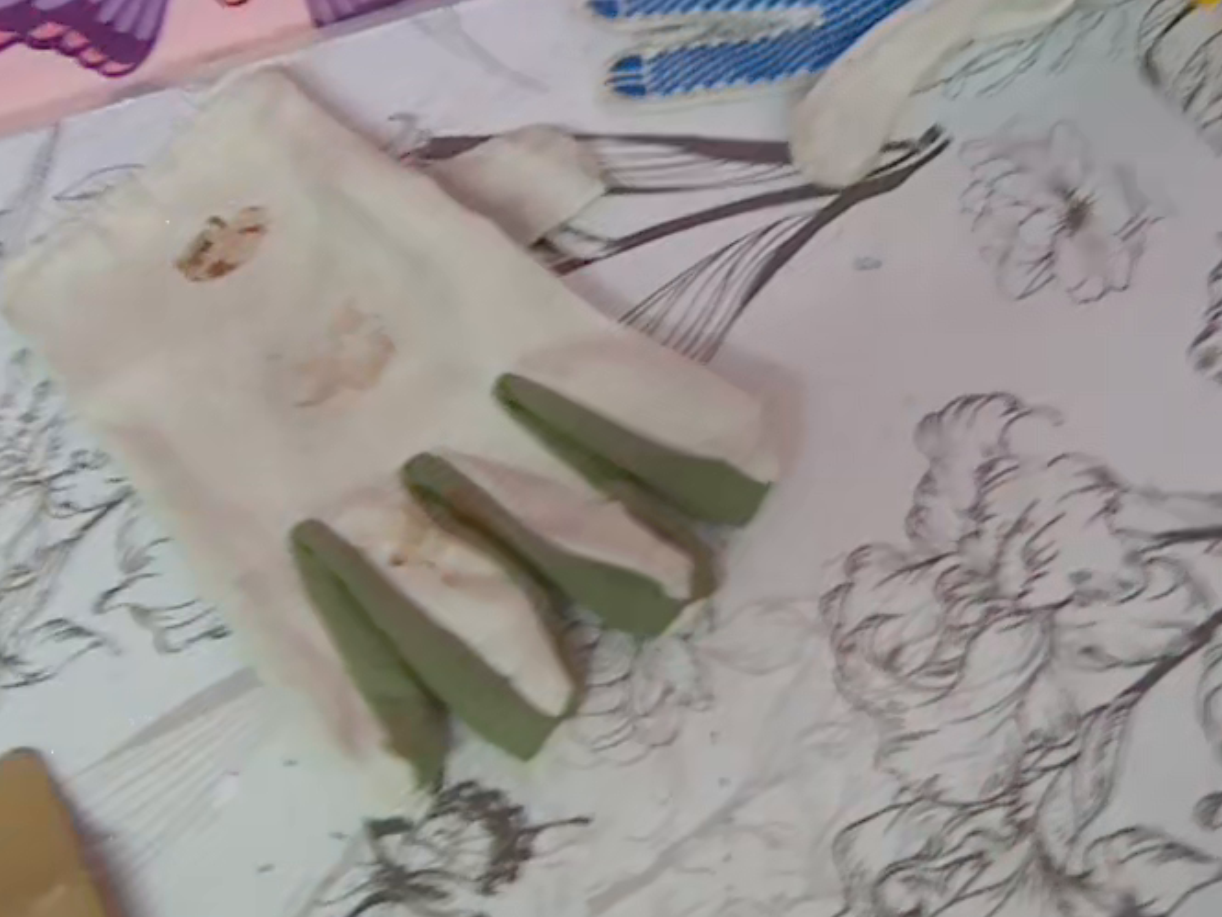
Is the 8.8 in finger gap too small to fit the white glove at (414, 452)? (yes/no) no
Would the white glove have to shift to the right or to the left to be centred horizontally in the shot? right
